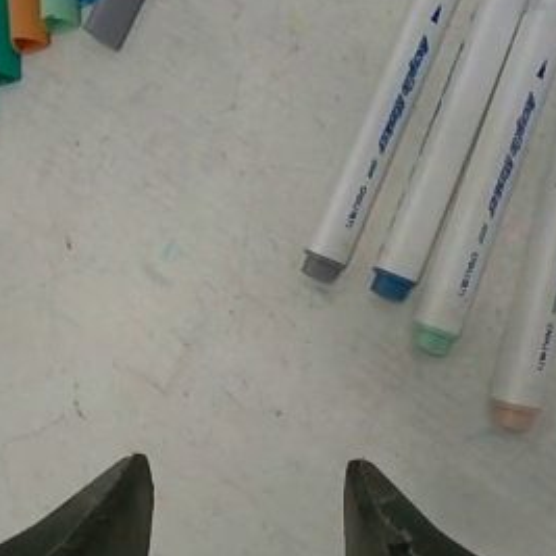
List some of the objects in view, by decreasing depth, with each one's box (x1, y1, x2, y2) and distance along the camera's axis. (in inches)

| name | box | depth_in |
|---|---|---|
| blue marker cap | [371, 269, 416, 302] | 9.0 |
| green marker cap | [414, 325, 458, 356] | 8.8 |

